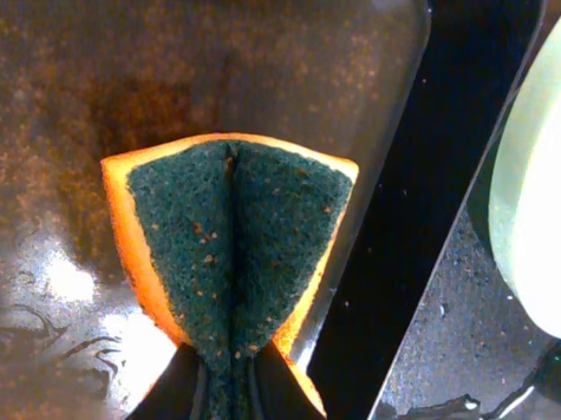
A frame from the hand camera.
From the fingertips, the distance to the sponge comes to 2.5 centimetres.
